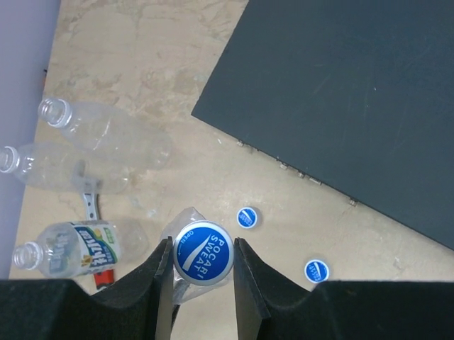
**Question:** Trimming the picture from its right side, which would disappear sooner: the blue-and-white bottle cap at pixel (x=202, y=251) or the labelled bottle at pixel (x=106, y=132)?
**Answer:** the blue-and-white bottle cap

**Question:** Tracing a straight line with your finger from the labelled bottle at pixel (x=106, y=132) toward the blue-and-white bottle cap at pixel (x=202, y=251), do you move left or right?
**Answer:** right

